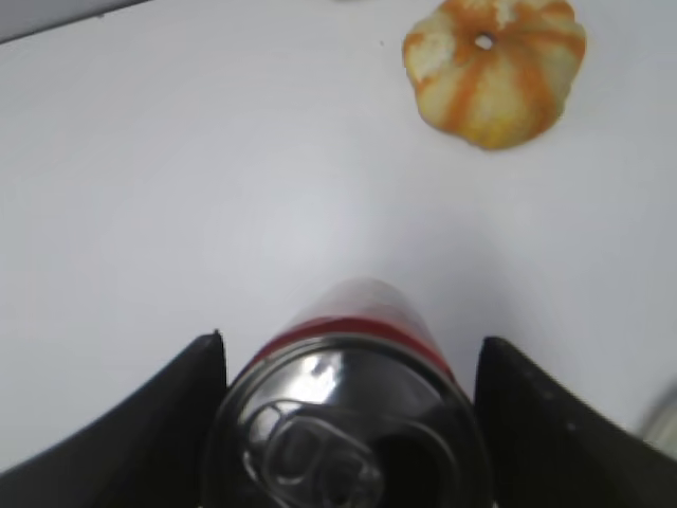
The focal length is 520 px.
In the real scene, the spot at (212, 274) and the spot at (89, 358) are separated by 94 mm, point to point.
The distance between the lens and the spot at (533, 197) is 306 mm.
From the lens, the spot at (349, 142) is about 319 mm away.
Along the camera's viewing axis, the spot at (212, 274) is 324 mm out.
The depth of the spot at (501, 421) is 103 mm.
